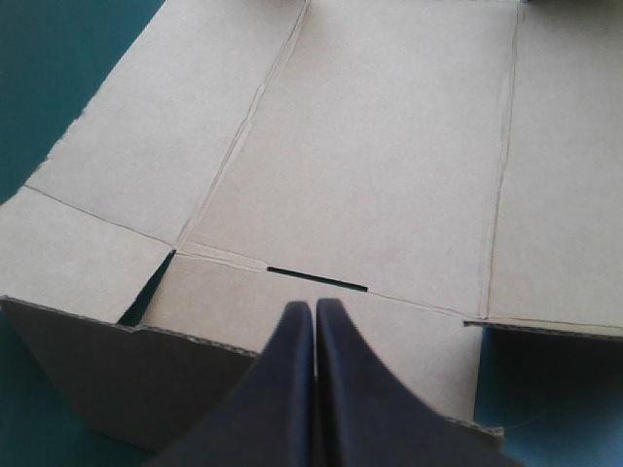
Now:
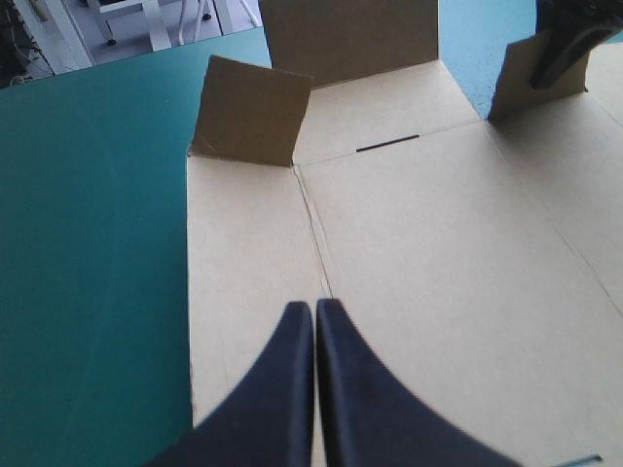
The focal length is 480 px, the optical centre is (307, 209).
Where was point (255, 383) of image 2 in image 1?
on the gripper
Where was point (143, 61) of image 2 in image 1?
out of view
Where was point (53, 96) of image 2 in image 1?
out of view
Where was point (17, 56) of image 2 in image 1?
out of view
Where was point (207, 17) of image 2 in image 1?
out of view
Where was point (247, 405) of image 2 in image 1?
on the gripper
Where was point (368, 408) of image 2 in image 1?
on the gripper
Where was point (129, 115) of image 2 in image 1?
out of view
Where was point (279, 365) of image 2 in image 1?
on the gripper
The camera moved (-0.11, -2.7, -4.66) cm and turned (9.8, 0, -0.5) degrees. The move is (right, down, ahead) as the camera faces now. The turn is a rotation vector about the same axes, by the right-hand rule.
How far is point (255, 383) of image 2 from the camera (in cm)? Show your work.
Match in image 1: it moves with the camera, so can't triangulate
Depth by eye ≈ 8.0 cm
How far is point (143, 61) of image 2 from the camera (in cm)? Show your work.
Match in image 1: out of view, so can't triangulate
Depth by eye ≈ 68.5 cm
